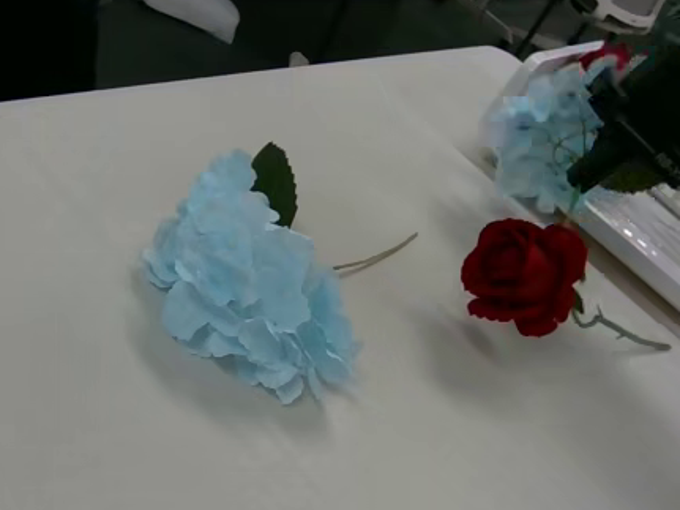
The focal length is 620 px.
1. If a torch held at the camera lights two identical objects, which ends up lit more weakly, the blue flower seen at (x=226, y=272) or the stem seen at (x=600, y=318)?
The stem.
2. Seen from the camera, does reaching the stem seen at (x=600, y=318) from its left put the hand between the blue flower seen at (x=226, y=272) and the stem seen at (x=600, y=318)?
Yes.
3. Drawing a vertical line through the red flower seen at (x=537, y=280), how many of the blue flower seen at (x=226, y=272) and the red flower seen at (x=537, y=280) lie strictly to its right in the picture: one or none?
None.
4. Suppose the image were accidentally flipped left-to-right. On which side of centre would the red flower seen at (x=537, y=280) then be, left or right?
Left.
